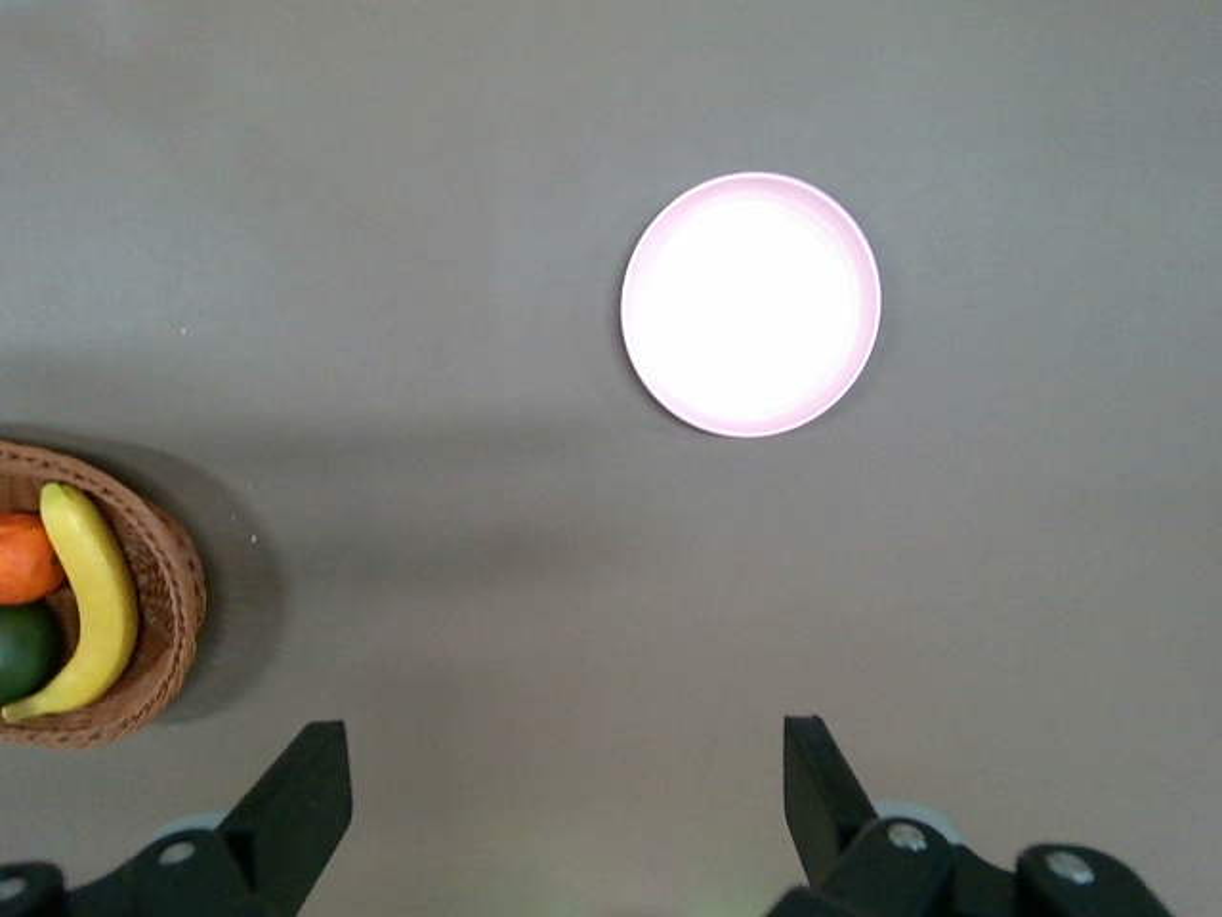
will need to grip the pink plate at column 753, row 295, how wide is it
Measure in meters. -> 0.198m
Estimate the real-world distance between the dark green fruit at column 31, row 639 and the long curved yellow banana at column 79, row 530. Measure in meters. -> 0.098m
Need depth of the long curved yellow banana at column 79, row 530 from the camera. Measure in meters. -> 0.573m
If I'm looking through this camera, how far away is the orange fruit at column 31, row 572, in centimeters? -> 56.8cm
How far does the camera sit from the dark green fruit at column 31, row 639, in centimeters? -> 58.1cm
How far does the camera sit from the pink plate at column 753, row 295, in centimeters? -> 57.3cm
